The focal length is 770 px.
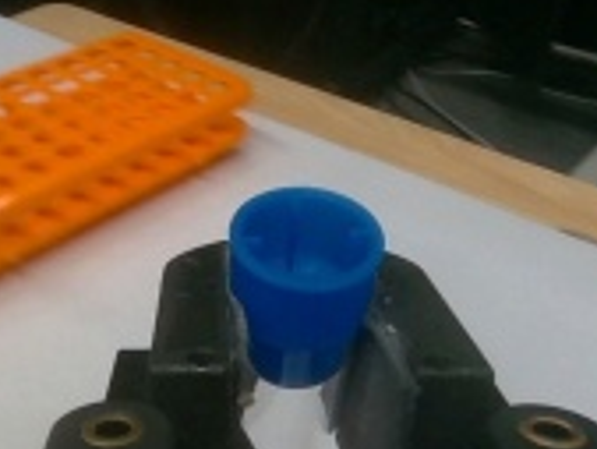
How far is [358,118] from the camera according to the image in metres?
0.596

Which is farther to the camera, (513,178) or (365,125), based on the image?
(365,125)

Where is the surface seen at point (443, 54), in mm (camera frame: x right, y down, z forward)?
(387, -461, 2194)

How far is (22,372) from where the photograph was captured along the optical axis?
13.30 inches

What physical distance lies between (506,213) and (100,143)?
24.0 cm

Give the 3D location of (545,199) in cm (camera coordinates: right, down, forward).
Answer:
(15.9, -1.5, 52.3)

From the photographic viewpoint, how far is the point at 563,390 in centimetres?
35.9

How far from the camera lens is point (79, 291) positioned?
0.386 metres

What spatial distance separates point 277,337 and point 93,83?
0.415 m

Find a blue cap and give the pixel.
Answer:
[305, 281]

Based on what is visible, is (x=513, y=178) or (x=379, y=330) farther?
(x=513, y=178)

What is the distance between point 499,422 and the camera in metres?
0.073

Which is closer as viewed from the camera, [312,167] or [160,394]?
[160,394]

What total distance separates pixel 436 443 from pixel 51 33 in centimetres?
68.1

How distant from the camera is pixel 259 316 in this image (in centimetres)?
8.6

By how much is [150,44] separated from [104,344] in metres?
0.246

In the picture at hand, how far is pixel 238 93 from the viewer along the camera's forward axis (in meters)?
0.473

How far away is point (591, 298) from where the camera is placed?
41.3cm
